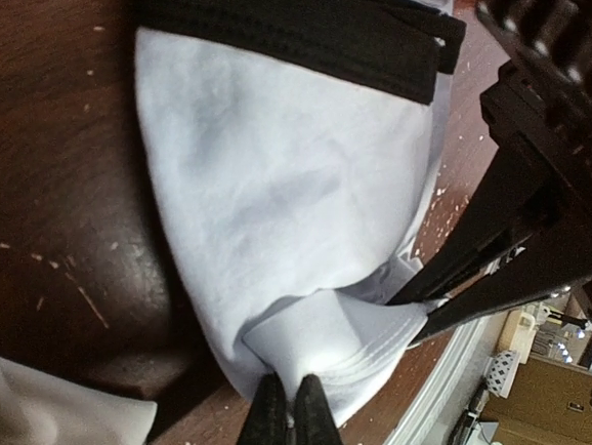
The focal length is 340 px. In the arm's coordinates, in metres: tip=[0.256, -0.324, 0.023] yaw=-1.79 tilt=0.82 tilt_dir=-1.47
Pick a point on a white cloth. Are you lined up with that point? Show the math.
White cloth: pixel (294, 172)
Spot straight below the gripper: (254, 365)
Error right in the image ≈ 0.000 m
Error up in the image ≈ 0.064 m
Image right, in the arm's axes = (cos(yaw), sin(yaw)) = (cos(-1.79), sin(-1.79)) = (-0.217, -0.976)
Image up, in the arm's axes = (-sin(yaw), cos(yaw)) = (0.976, -0.217)
Move = error right × image right + error up × image up = 0.000 × (-0.217, -0.976) + 0.064 × (0.976, -0.217) = (0.062, -0.014) m
Target = tip + move = (0.256, -0.324) + (0.062, -0.014) = (0.318, -0.338) m
Length of the move = √(0.062² + (-0.014)²) = 0.064 m
Lined up (within 0.02 m)? 0.064 ≥ 0.02, so no
